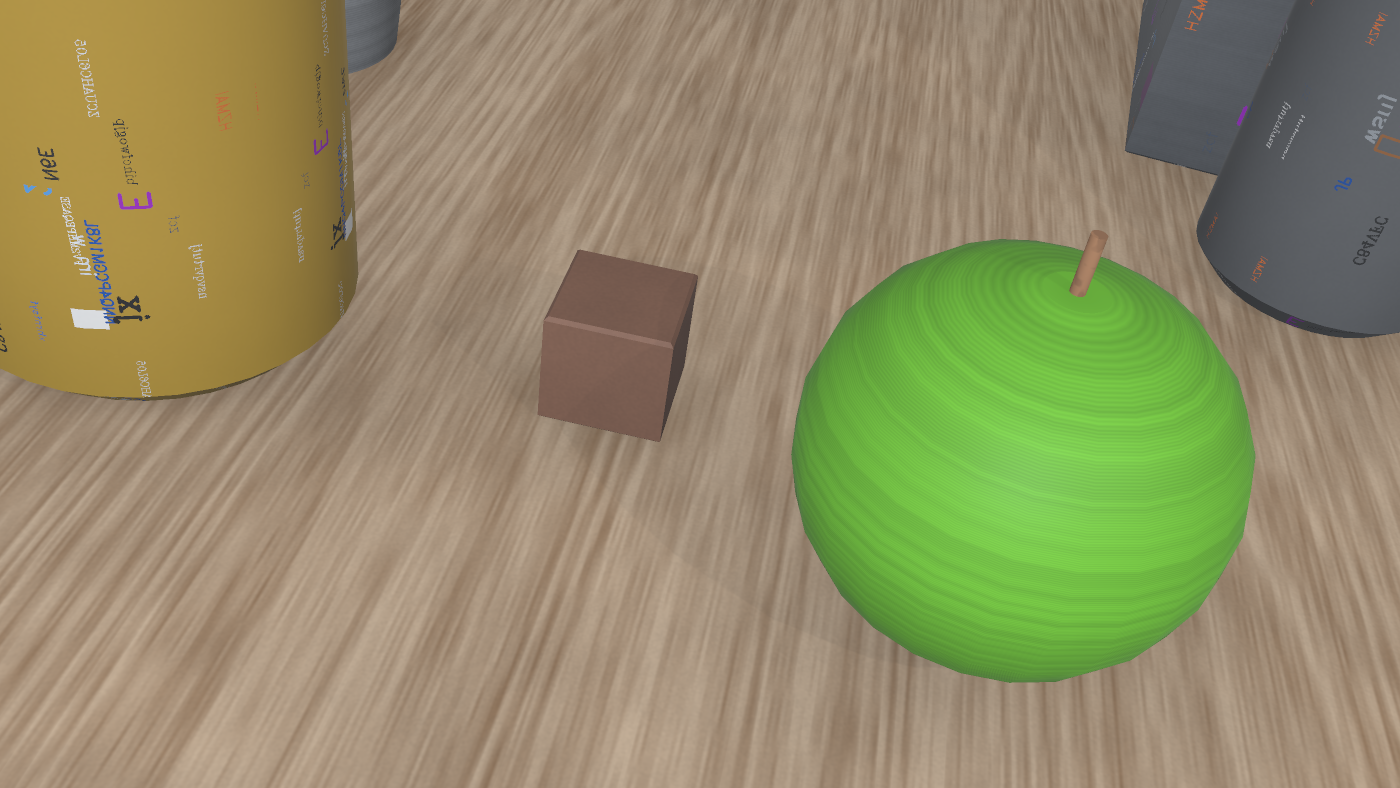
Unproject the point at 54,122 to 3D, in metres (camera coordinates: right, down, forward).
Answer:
(-0.100, -0.042, 0.203)

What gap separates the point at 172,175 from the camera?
0.701 ft

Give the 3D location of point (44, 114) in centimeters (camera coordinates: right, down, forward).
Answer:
(-10.1, -4.3, 20.2)

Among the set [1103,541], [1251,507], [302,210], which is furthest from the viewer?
[1251,507]

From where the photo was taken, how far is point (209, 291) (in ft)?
0.76

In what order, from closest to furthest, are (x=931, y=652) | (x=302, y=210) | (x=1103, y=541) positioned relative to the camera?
(x=1103, y=541)
(x=931, y=652)
(x=302, y=210)

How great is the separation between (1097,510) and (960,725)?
5.3 centimetres

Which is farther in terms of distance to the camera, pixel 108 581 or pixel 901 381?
pixel 108 581

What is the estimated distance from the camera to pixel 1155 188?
0.36 m

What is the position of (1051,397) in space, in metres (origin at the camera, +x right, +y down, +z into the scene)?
(0.049, 0.000, 0.181)

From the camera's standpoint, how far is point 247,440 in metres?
0.24

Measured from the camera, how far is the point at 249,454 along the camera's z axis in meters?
0.24

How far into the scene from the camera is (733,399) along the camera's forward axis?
10.63 inches

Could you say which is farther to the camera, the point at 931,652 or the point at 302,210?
the point at 302,210

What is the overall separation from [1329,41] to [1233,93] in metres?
0.08

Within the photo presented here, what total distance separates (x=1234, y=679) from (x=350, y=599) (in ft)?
0.50

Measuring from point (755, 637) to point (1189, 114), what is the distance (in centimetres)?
22.6

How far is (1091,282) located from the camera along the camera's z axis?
196 mm

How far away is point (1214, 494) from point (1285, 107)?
148mm

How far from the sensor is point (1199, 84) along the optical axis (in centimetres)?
35.9

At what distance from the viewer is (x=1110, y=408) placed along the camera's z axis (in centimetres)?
18.1

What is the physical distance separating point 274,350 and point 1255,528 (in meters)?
0.20
